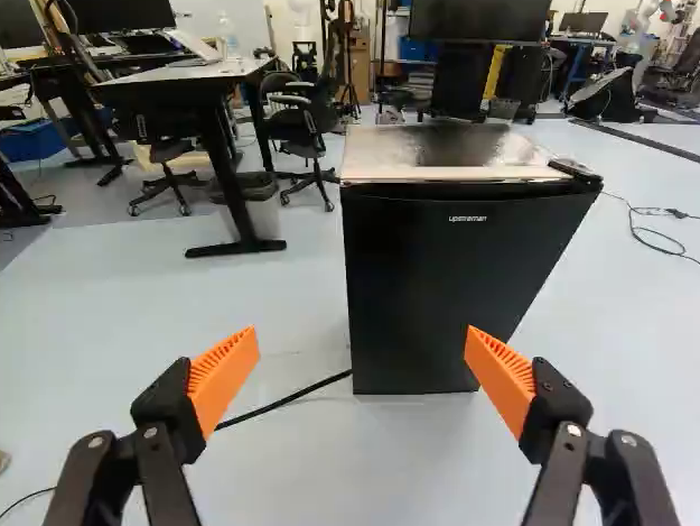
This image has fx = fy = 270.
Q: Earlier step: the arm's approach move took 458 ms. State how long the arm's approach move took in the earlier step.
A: 458 ms
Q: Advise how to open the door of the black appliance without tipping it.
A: Pull the door edge slowly and steadily.
Q: Which would the camera see as farther away: the surface at 436,357 or the spot at 574,168?
A: surface at 436,357
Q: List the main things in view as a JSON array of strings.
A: ["mini fridge", "desks", "office chairs", "monitors", "trash bin", "cables", "gripper fingers"]
Q: Is the surface at 576,463 or is the surface at 385,481 the farther one from the camera?
A: surface at 385,481
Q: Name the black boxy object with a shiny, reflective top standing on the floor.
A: A mini fridge.
Q: Give the depth of the surface at 291,458 relative to the camera. In inches, please. Number only.
A: 30.2
